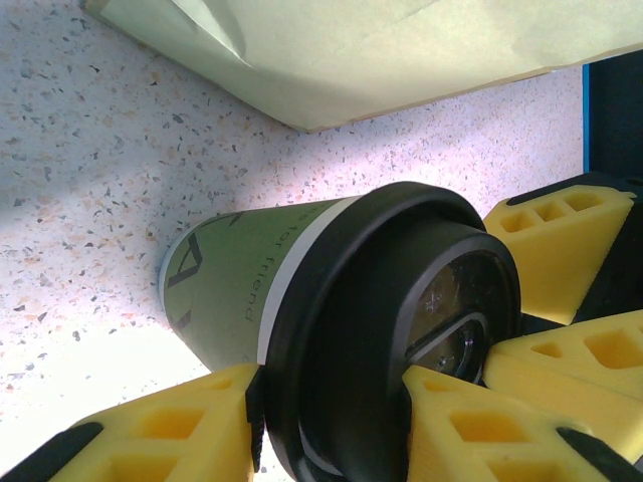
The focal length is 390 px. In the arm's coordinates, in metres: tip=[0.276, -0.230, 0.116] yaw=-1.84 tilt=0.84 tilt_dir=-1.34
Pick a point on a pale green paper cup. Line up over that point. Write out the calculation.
Pale green paper cup: at (235, 286)
Spot straight below the gripper: (326, 384)
Gap right in the image ~ -0.005 m
Gap up in the image ~ 0.019 m
Image right, in the arm's axes = (cos(yaw), sin(yaw)) = (cos(-1.84), sin(-1.84)) = (-0.266, -0.964)
Image up, in the arm's axes = (-sin(yaw), cos(yaw)) = (0.964, -0.266)
Move = gap right * image right + gap up * image up = -0.005 * (-0.266, -0.964) + 0.019 * (0.964, -0.266) = (0.020, 0.000) m
Goal = tip + move = (0.276, -0.230) + (0.020, 0.000) = (0.296, -0.230) m
Distance to move = sqrt(0.020**2 + 0.000**2) = 0.02000 m
Lined up before moving (within 0.02 m)? 0.02000 >= 0.02, so no
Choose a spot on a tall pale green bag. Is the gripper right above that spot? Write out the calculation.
Tall pale green bag: at (382, 50)
Spot straight below the gripper: (326, 384)
Gap right in the image ~ 0.040 m
Gap up in the image ~ 0.090 m
Image right, in the arm's axes = (cos(yaw), sin(yaw)) = (cos(-1.84), sin(-1.84)) = (-0.266, -0.964)
Image up, in the arm's axes = (-sin(yaw), cos(yaw)) = (0.964, -0.266)
Move = gap right * image right + gap up * image up = 0.040 * (-0.266, -0.964) + 0.090 * (0.964, -0.266) = (0.076, -0.062) m
Goal = tip + move = (0.276, -0.230) + (0.076, -0.062) = (0.352, -0.292) m
Distance to move = sqrt(0.076**2 + (-0.062)**2) = 0.098 m
Lined up (within 0.02 m)? 0.098 >= 0.02, so no
